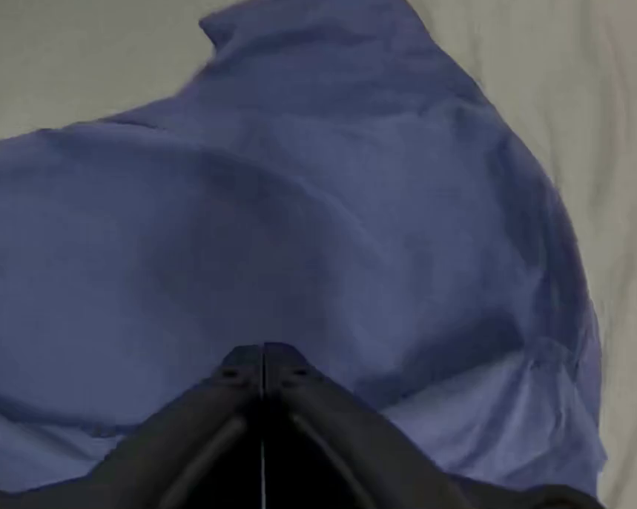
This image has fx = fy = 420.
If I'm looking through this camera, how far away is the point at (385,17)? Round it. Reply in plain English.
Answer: Looking through the camera, the point at (385,17) is about 28 cm away.
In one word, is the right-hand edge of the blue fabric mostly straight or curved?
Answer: Curved
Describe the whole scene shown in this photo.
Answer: A piece of blue fabric lies spread over a pale beige, cloth-like surface, with some soft folds and shadows. A dark gripper with its two fingers together reaches in from the bottom edge.
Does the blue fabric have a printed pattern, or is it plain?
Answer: Plain, with soft creases
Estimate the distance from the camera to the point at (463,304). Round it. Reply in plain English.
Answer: The point at (463,304) sits 22 cm from the camera.
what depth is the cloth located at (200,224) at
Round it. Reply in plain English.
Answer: Measured from the camera, the cloth located at (200,224) is 25 cm away.
